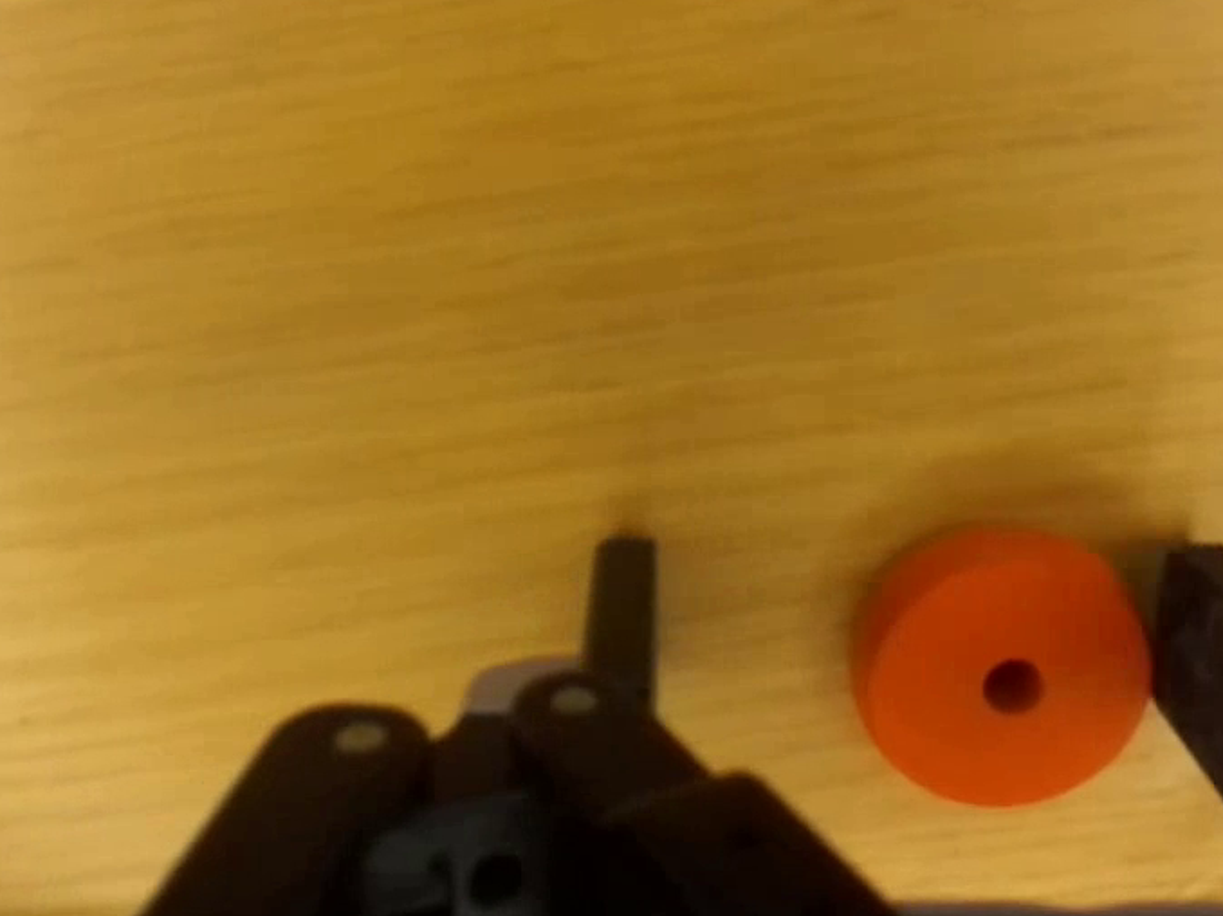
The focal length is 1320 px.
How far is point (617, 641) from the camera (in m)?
0.134
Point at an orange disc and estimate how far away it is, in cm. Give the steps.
Pixel: (998, 664)
Endpoints: (854, 667), (1149, 667)
Apparent size = 1149 - 854 = 295 px
Real size ~ 3.7 cm
Distance = focal length * real size / apparent size = 1320 * 3.7 / 295 = 16.6 cm
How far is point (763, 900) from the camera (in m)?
0.088
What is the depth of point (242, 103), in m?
0.148
